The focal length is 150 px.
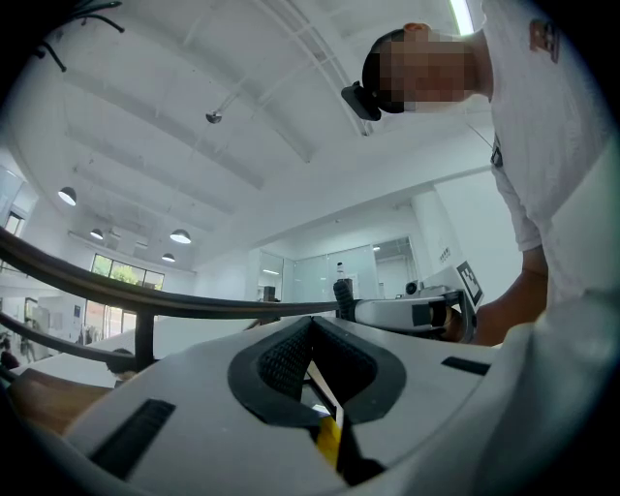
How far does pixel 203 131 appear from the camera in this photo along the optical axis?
222.9 cm

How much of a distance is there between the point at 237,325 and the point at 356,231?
159.79 inches

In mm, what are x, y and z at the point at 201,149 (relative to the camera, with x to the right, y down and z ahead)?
(-2623, -2294, 2559)

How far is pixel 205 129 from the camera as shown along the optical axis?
2208mm

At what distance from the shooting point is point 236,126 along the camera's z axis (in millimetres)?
2327

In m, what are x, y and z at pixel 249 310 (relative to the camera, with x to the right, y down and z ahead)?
(-0.291, 0.292, 0.612)

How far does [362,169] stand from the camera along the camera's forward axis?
2380mm

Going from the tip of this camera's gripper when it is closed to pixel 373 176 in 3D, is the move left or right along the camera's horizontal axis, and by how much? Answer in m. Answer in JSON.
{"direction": "right", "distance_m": 1.011}

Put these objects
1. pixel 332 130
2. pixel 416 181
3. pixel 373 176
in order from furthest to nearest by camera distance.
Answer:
pixel 332 130 > pixel 373 176 > pixel 416 181

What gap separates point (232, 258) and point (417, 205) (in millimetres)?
5694

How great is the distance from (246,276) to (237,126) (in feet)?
11.905

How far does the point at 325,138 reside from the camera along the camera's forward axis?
2.772m

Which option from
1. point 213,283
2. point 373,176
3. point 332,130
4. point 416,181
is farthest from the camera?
point 213,283

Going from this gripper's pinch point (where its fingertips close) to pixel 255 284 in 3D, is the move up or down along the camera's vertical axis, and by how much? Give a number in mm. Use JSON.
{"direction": "down", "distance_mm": 1003}

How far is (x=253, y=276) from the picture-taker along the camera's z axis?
3.934 meters

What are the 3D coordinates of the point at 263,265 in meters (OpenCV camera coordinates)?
(-1.634, 0.615, 4.636)

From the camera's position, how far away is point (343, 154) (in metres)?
2.713

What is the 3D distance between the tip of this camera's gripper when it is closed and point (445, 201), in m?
2.443

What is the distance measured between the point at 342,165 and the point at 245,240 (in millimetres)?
3051

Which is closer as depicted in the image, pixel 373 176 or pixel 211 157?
pixel 373 176

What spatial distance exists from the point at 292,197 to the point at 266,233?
1039 mm

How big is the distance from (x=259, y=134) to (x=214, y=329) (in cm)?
382.3

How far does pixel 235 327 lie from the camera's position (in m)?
2.168

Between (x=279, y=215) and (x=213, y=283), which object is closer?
(x=279, y=215)

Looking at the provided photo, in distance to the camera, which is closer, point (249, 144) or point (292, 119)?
point (292, 119)

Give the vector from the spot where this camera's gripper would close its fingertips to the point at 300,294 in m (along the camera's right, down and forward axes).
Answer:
(-0.440, 1.629, 4.986)

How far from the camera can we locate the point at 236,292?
12.548ft
